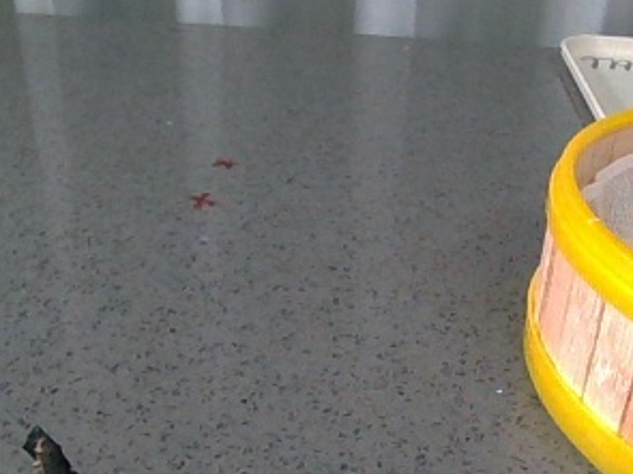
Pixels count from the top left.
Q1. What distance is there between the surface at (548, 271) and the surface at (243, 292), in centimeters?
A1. 13

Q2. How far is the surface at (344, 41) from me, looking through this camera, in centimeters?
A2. 71

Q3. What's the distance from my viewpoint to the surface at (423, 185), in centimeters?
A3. 45

